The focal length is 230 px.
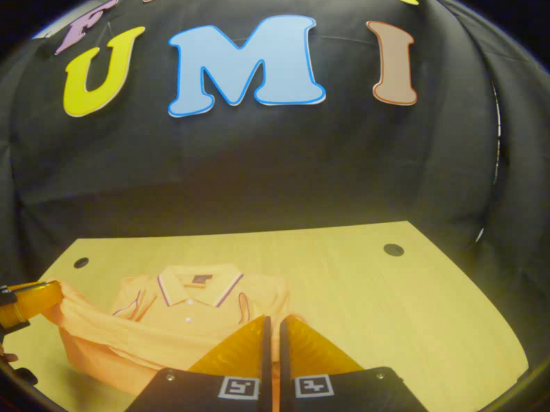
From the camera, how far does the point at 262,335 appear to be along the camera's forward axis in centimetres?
10.6

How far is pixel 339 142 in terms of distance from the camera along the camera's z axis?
19.44 inches

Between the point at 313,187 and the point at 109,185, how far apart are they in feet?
1.805

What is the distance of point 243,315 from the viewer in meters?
0.308

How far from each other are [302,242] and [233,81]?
459 mm

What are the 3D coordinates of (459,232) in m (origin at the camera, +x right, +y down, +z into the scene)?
(0.592, 0.078, 0.521)

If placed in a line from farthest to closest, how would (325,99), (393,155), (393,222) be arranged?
(393,222)
(393,155)
(325,99)

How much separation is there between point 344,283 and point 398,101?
20.09 inches

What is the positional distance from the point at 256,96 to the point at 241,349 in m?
0.488

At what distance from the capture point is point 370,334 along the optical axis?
0.896 feet

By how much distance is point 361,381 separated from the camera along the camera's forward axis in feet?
0.171

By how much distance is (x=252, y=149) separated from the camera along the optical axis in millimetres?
485

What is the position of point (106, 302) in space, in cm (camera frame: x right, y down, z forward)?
(-34.9, 21.4, 31.3)

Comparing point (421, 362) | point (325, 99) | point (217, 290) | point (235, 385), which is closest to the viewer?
point (235, 385)

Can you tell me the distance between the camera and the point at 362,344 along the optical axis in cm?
25.7

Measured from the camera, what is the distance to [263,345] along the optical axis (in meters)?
0.094

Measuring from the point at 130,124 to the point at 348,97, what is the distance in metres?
0.521

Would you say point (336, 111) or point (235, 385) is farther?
point (336, 111)

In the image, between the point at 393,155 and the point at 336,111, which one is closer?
the point at 336,111

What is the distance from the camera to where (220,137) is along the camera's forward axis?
0.466 m

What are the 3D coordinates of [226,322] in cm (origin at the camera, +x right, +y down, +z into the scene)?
(-7.9, 21.2, 30.8)

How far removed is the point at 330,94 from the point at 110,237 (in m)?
0.765

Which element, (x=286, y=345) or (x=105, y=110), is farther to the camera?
(x=105, y=110)
